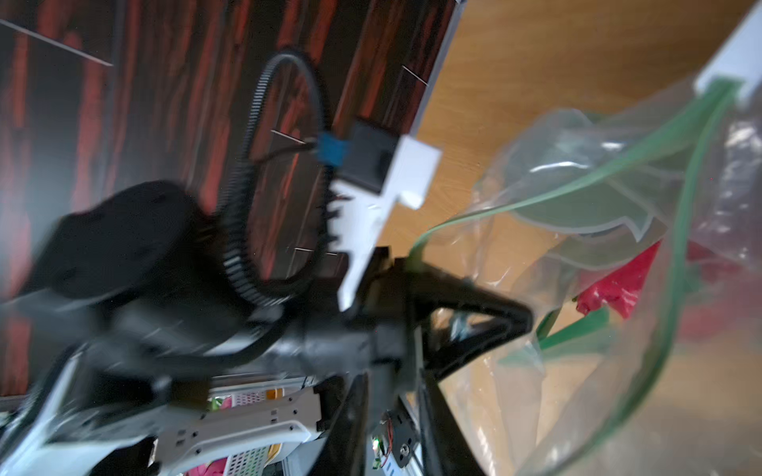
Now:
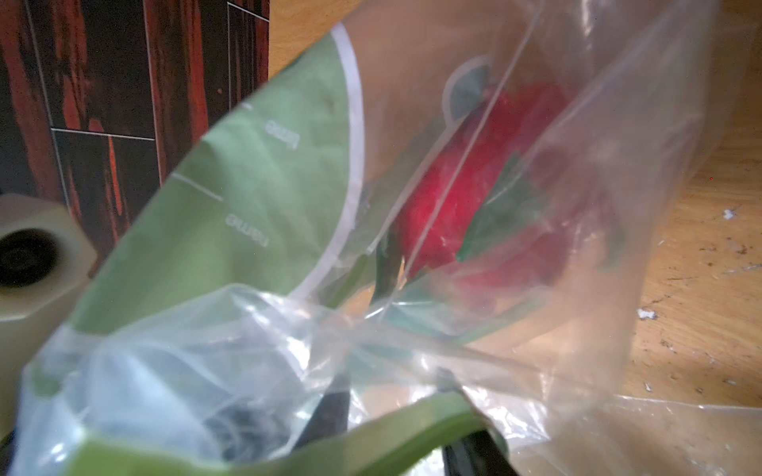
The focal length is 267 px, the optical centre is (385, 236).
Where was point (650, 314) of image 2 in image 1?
out of view
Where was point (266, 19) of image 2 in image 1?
[424, 81]
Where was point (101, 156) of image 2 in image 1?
[289, 155]
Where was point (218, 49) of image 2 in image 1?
[386, 97]
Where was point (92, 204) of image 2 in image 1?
[270, 187]
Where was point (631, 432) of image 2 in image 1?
out of view
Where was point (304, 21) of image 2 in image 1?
[473, 96]
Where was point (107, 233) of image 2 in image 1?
[269, 210]
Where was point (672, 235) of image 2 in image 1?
out of view
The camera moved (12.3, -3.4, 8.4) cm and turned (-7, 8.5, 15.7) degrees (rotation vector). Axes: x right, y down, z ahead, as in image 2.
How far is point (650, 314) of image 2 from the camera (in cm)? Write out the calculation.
Same point in image 1: out of view, so can't triangulate
Depth by eye: about 14.6 cm
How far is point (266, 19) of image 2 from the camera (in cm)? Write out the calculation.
Same point in image 1: (424, 81)
Lens distortion: small, but non-square pixels can throw off triangulation
Depth by eye: about 50.3 cm
